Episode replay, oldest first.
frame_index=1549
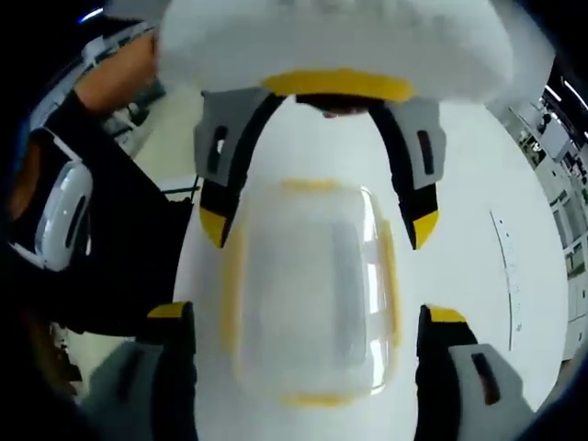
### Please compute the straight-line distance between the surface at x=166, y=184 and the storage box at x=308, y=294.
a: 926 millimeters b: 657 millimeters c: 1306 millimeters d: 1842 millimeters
b

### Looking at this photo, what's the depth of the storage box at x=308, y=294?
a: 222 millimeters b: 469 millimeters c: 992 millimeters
a

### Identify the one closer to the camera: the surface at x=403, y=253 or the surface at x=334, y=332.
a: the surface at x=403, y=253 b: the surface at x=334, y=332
b

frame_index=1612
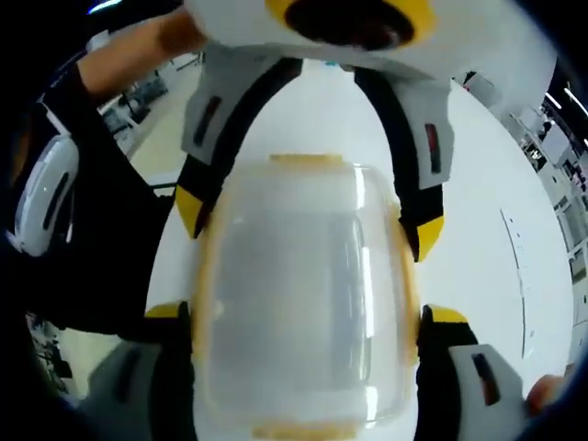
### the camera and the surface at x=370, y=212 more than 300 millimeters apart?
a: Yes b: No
b

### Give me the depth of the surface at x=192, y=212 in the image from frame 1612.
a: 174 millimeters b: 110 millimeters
b

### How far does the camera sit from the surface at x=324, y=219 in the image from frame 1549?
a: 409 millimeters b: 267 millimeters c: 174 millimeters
b

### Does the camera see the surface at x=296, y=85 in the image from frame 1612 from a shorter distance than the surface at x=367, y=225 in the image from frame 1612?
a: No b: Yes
a

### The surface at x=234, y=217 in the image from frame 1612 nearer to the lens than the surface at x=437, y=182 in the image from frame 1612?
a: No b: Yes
a

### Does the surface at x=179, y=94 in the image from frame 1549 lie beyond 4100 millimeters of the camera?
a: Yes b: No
b

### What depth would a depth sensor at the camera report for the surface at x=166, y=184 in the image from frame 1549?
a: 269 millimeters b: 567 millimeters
b

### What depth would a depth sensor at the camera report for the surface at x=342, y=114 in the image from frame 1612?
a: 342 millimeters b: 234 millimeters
a

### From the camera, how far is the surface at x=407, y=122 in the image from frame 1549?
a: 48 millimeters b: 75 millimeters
b

